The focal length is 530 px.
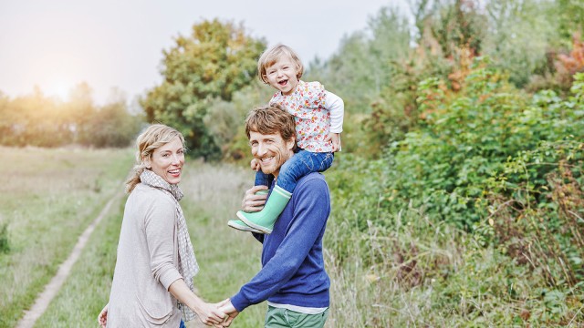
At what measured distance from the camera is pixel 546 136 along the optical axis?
743 centimetres

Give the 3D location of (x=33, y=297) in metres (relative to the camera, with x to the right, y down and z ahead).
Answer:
(-3.30, 1.71, 6.81)

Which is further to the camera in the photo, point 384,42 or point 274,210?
point 384,42

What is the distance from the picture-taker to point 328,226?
7797mm

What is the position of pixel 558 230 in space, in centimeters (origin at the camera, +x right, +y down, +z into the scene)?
(288, 72, 575)

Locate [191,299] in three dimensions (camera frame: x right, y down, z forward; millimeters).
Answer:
(-527, 708, 2787)

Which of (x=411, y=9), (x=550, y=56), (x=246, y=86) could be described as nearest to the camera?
(x=550, y=56)

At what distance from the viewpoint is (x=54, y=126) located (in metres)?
76.9

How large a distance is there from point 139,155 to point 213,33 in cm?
3016

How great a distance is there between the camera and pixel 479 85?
8.09 m

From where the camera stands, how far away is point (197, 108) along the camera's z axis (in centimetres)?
2956

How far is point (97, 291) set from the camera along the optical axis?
6.74 m

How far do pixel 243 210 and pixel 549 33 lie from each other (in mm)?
28212

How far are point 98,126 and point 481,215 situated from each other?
79221 mm

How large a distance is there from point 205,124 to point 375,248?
71.0 ft

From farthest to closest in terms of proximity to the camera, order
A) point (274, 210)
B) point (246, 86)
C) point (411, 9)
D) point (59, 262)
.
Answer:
point (246, 86), point (411, 9), point (59, 262), point (274, 210)

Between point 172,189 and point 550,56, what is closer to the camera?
point 172,189

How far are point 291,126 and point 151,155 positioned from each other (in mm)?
803

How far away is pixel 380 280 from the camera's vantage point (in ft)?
17.5

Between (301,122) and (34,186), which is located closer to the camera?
(301,122)

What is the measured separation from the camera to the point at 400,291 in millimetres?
5168

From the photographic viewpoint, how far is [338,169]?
11695 millimetres

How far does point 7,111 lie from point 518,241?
233 ft
